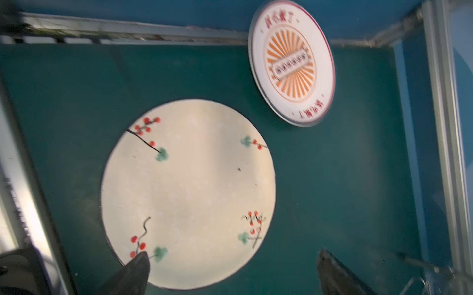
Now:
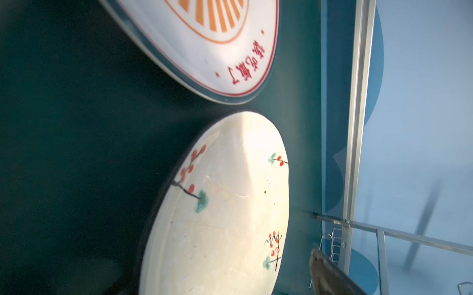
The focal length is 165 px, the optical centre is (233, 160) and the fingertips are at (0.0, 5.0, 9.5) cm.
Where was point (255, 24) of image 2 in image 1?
[318, 92]
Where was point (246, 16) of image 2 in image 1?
[314, 91]
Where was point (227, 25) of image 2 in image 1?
[301, 94]
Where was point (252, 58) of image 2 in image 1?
[314, 108]
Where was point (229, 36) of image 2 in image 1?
[302, 99]
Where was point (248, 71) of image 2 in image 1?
[311, 114]
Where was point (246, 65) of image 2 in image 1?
[310, 111]
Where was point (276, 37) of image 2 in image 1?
[332, 96]
